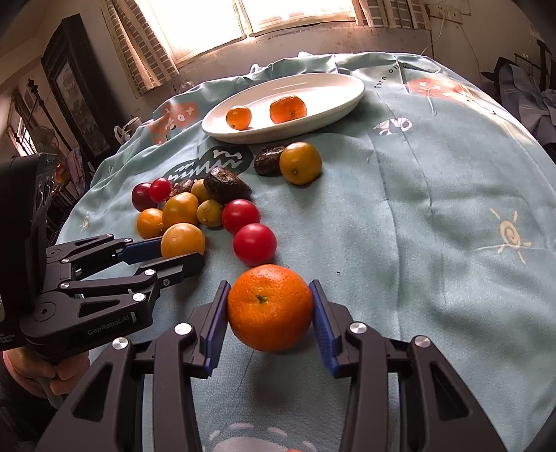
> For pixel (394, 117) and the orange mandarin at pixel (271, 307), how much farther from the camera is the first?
122 millimetres
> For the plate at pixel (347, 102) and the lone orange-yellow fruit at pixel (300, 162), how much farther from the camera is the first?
37 millimetres
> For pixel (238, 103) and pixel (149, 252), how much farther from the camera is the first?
200 millimetres
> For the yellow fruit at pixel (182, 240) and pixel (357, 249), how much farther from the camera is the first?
24 millimetres
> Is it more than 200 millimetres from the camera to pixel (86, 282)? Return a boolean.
False
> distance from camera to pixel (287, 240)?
163 millimetres
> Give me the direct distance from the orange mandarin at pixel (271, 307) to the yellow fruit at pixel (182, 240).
101 millimetres
